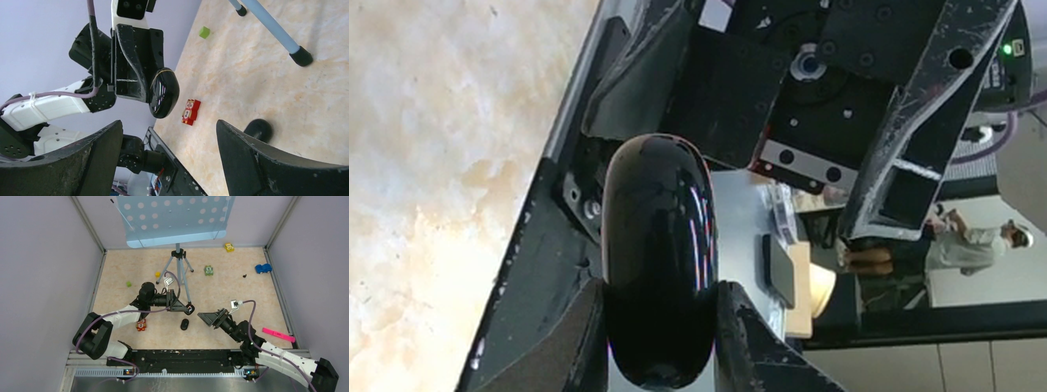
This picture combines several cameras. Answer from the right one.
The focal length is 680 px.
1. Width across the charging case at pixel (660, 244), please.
2.3 cm
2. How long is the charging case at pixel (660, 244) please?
5.2 cm
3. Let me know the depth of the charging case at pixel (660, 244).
12.9 cm
